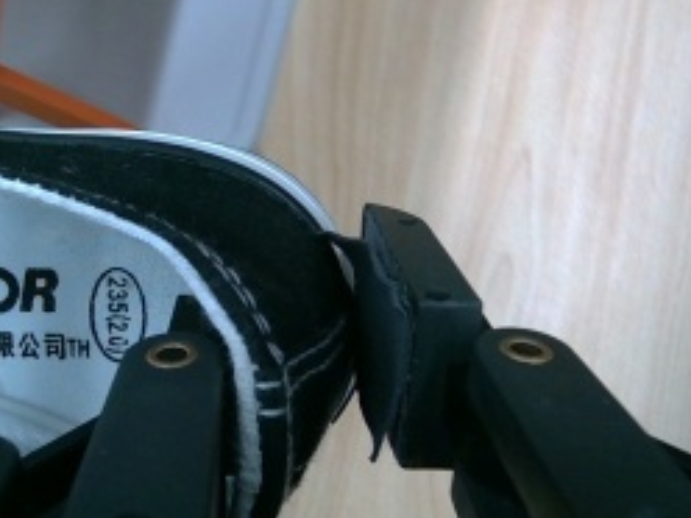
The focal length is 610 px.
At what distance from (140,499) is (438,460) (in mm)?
49

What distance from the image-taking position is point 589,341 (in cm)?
27.7

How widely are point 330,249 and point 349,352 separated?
0.067 ft

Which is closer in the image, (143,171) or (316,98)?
(143,171)

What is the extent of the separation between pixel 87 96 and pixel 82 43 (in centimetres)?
2.8

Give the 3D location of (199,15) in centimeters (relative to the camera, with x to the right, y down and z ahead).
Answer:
(-7.3, -12.1, 29.5)

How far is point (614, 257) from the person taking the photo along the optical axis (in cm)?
28.0

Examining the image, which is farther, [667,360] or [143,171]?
[667,360]

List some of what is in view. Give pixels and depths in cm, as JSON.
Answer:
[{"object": "white stand", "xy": [143, 26], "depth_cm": 29.5}]

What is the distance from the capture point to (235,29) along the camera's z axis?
0.966 ft

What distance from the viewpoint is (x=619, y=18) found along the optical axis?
29.2 centimetres

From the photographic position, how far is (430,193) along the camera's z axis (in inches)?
11.23

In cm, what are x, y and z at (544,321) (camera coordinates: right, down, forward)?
(8.7, 2.8, 27.8)

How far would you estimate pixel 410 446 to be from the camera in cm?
8.8

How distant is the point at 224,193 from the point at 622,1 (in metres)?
0.263

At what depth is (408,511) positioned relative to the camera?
27.3cm

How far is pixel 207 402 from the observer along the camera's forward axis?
0.068 m
